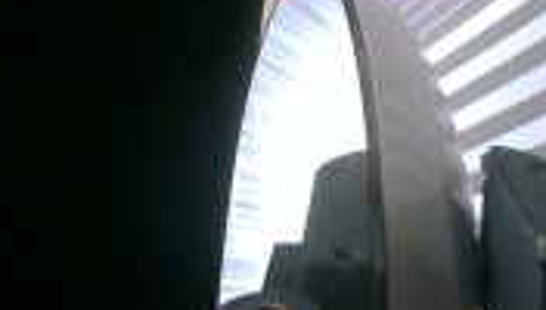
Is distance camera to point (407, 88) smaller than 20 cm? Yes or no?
Yes
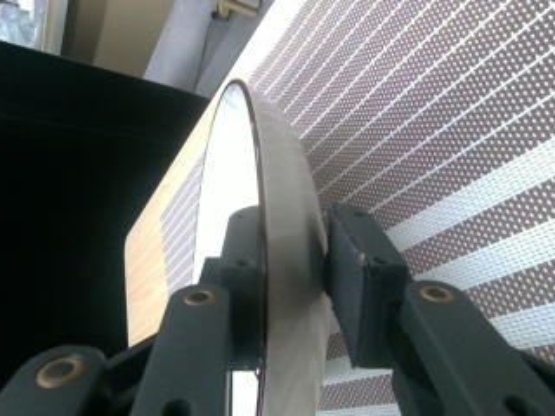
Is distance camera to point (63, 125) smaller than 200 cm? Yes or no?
Yes
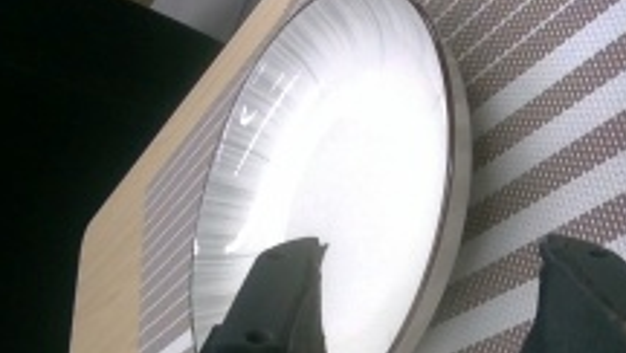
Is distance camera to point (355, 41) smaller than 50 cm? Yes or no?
Yes
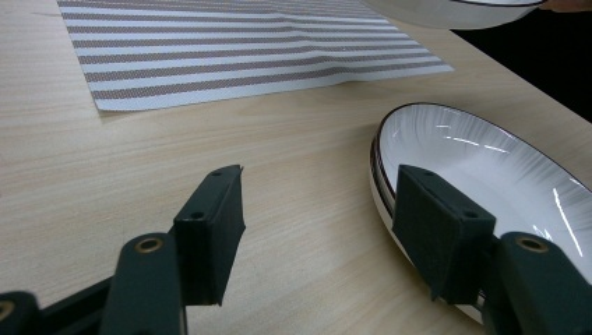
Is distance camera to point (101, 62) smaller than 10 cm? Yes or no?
No
